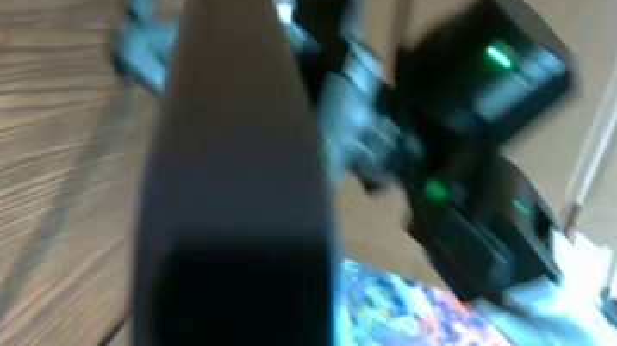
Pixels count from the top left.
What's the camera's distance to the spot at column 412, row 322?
About 1111 mm.
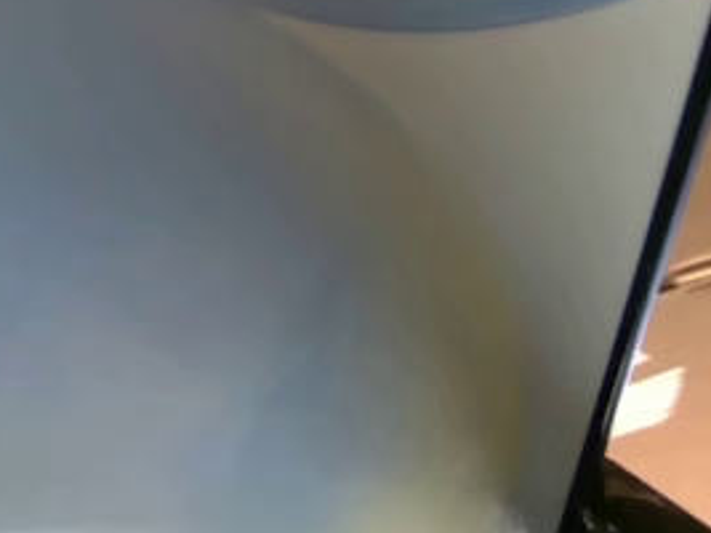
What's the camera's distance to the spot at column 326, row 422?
About 81 mm.
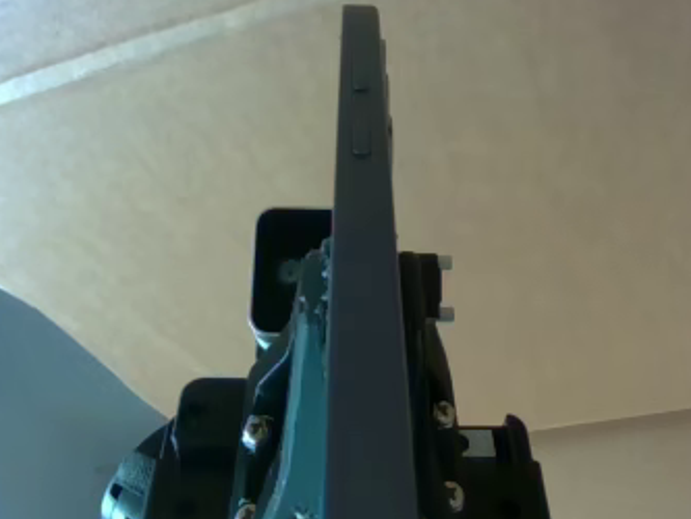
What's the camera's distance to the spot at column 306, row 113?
About 478 mm.
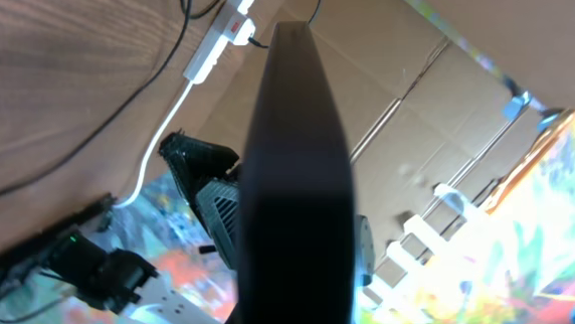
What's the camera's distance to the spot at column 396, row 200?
About 1043 mm.
